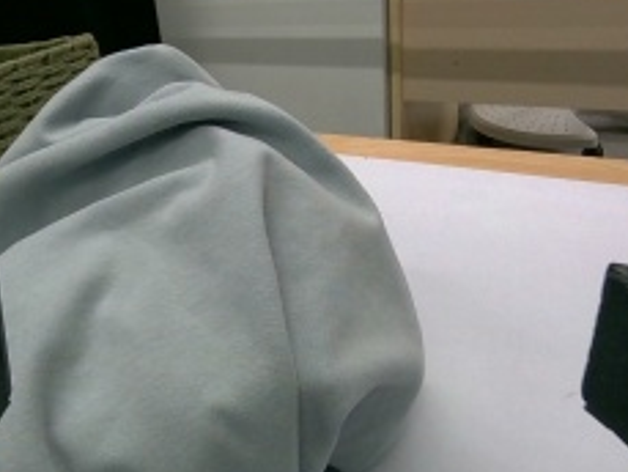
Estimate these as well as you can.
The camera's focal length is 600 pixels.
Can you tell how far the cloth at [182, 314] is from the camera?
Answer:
0.15 m
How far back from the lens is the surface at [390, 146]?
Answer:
0.58 m
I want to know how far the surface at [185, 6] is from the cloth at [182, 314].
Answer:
1.73 m
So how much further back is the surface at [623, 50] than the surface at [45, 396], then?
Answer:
1.21 m
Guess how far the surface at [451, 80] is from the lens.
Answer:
1.54 m
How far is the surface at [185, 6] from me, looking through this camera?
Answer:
1.71 m
